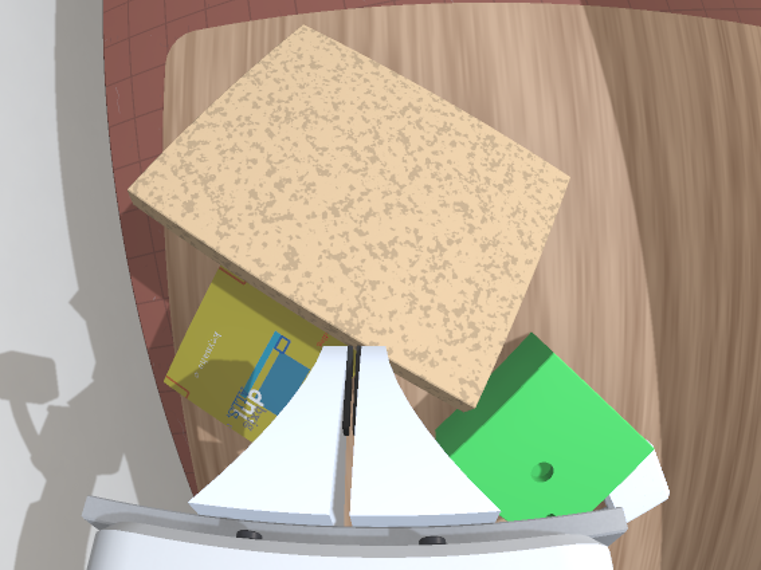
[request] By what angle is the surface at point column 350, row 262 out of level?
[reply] 33°
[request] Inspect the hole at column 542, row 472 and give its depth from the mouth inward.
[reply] 0.6cm
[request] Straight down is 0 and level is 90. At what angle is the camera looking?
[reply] 8°
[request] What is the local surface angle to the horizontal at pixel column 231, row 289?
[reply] 0°
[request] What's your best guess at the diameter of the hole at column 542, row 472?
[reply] 1.1cm
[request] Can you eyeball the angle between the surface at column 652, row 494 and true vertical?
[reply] 90°
